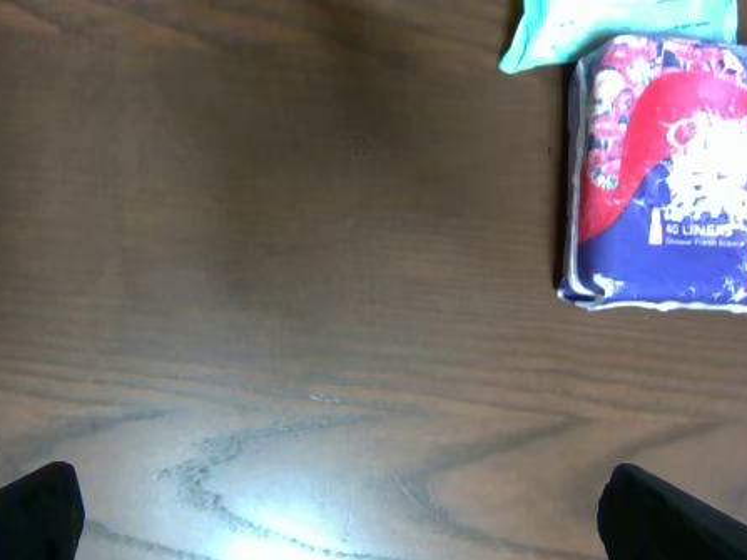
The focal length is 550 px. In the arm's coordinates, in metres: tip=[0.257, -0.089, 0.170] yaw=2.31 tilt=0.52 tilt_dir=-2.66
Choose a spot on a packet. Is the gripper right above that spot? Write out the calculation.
Packet: at (716, 124)
Going straight down, the gripper lands at: (286, 383)
Error right in the image ≈ 0.186 m
Error up in the image ≈ 0.120 m
Image right, in the arm's axes = (cos(yaw), sin(yaw)) = (cos(2.31), sin(2.31)) = (-0.674, 0.739)
Image up, in the arm's axes = (-sin(yaw), cos(yaw)) = (-0.739, -0.674)
Move = error right · image right + error up · image up = 0.186 · (-0.674, 0.739) + 0.120 · (-0.739, -0.674) = (-0.214, 0.057) m
New position = tip + move = (0.257, -0.089) + (-0.214, 0.057) = (0.043, -0.032) m
Length of the move = √((-0.214)² + 0.057²) = 0.221 m
Lined up (within 0.02 m)? 0.221 ≥ 0.02, so no
